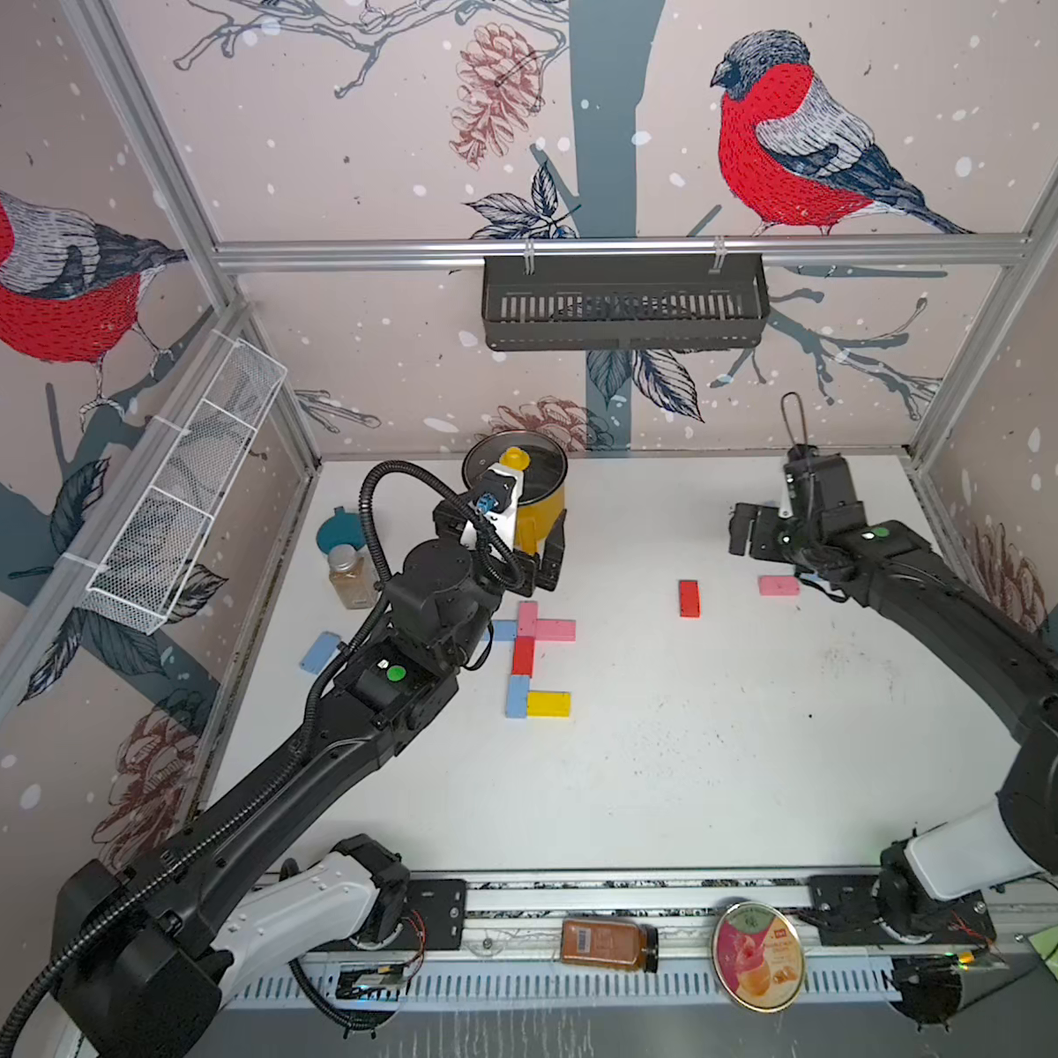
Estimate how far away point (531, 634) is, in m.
0.979
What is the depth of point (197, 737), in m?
0.929
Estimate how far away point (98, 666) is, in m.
0.755
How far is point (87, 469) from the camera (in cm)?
74.9
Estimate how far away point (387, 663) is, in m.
0.547
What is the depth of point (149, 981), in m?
0.369
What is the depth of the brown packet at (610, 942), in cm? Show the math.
Physical span ≈ 10.7 cm
Endpoints: (561, 937), (660, 947)
Span in the image = √((660 - 561)² + (947 - 937)²) = 100 px
Focal length ≈ 640 px
Depth = focal length · physical span / span in the image = 640 · 10.7 / 100 = 68.5 cm
